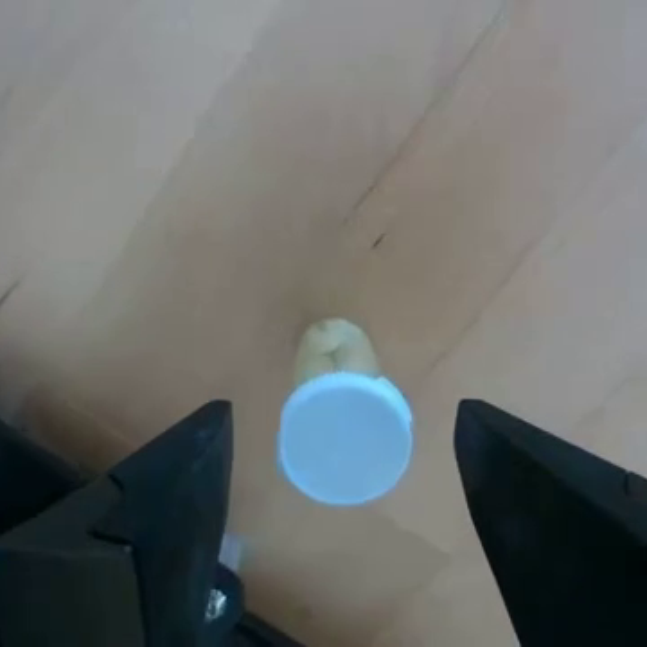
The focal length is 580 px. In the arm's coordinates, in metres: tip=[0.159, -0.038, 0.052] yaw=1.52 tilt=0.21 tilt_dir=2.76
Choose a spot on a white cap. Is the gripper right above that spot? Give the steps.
White cap: at (345, 416)
Going straight down, the gripper lands at: (338, 429)
Gap right in the picture ≈ 0.001 m
Gap up in the picture ≈ 0.003 m
Picture right, in the arm's axes = (cos(yaw), sin(yaw)) = (cos(1.52), sin(1.52)) = (0.051, 0.999)
Picture up, in the arm's axes = (-sin(yaw), cos(yaw)) = (-0.999, 0.051)
Move = gap right × picture right + gap up × picture up = 0.001 × (0.051, 0.999) + 0.003 × (-0.999, 0.051) = (-0.003, 0.001) m
Target = tip + move = (0.159, -0.038) + (-0.003, 0.001) = (0.156, -0.037) m
Length of the move = √((-0.003)² + 0.001²) = 0.003 m
Lined up (within 0.02 m)? 0.003 < 0.02, so yes
